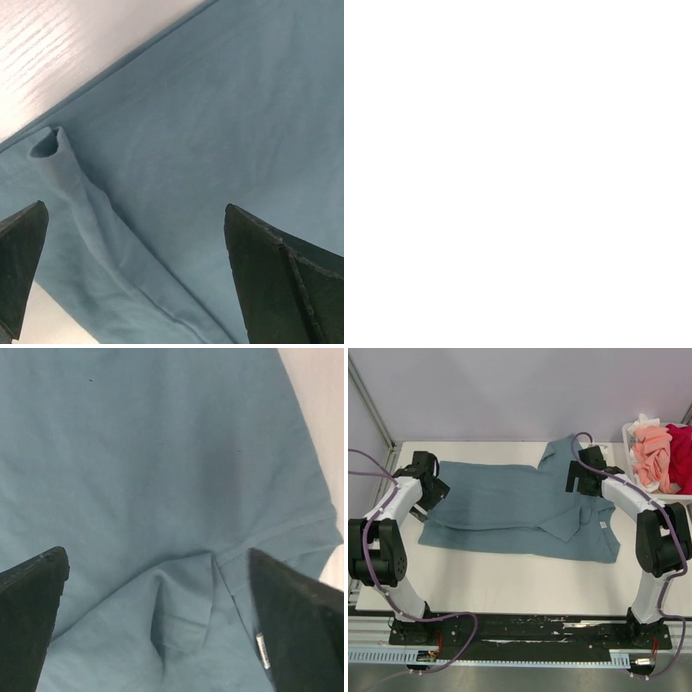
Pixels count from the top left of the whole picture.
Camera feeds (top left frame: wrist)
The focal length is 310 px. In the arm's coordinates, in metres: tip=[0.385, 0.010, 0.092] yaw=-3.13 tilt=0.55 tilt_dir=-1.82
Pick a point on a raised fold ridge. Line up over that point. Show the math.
Raised fold ridge: at (74, 194)
Going straight down, the gripper lands at: (117, 160)
Offset right in the picture: about -0.031 m
Offset up in the picture: about -0.021 m
Picture right, in the arm's axes = (cos(yaw), sin(yaw)) = (cos(-3.13), sin(-3.13)) = (-1.000, -0.012)
Picture up, in the arm's axes = (-sin(yaw), cos(yaw)) = (0.012, -1.000)
Move = offset right * picture right + offset up * picture up = -0.031 * (-1.000, -0.012) + (-0.021) * (0.012, -1.000) = (0.031, 0.021) m
Goal = tip + move = (0.385, 0.010) + (0.031, 0.021) = (0.416, 0.031) m
Length of the move = sqrt(0.031^2 + 0.021^2) = 0.037 m
Lined up to begin with (within 0.02 m)? 0.037 >= 0.02, so no
